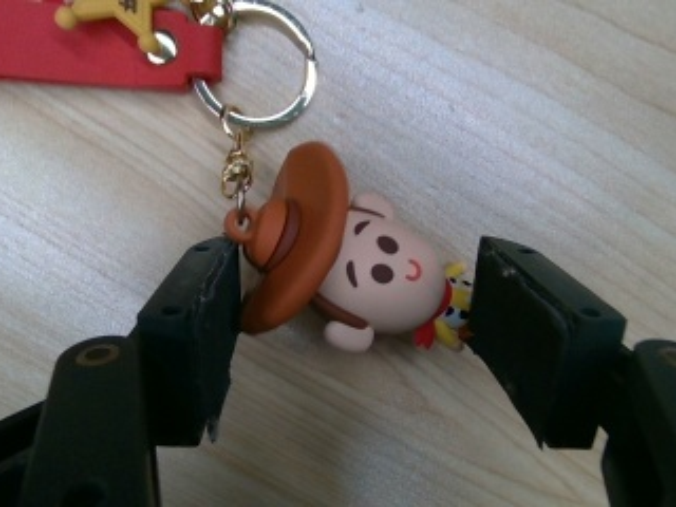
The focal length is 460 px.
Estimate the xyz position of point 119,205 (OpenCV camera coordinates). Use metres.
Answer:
(-0.052, -0.011, 0.107)

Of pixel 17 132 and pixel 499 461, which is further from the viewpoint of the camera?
pixel 499 461

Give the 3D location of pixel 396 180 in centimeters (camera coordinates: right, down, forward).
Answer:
(1.5, -1.8, 11.7)

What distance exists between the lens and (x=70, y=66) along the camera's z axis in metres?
0.097

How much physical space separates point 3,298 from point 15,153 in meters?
0.034

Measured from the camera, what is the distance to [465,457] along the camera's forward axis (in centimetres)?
12.7

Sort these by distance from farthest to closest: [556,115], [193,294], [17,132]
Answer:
[556,115] > [17,132] > [193,294]

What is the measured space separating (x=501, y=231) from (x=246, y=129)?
0.231 feet

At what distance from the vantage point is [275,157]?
111 mm

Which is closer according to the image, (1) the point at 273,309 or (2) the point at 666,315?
(1) the point at 273,309

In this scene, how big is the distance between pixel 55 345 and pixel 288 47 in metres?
0.091

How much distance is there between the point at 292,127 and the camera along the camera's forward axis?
11.2 centimetres

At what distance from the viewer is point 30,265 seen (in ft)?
0.342

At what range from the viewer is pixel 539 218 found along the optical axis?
0.406 ft

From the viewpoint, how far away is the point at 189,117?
0.108 metres

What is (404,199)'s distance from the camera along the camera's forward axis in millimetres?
117

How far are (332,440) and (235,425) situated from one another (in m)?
0.026
